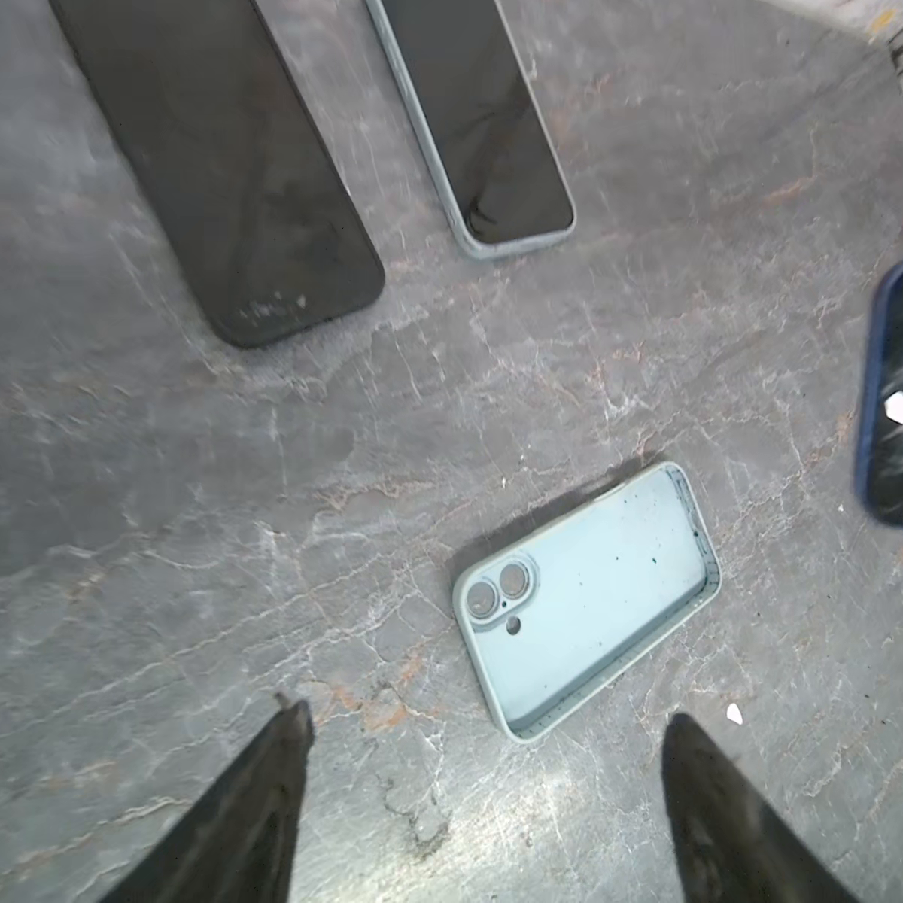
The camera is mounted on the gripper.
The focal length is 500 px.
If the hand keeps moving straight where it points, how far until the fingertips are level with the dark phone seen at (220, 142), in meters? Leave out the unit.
0.172
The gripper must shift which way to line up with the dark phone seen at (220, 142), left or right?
left
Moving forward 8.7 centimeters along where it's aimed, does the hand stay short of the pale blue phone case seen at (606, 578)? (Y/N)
Y.
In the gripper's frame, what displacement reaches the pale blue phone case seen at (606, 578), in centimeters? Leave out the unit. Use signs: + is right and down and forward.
6.4, 8.3, 13.8
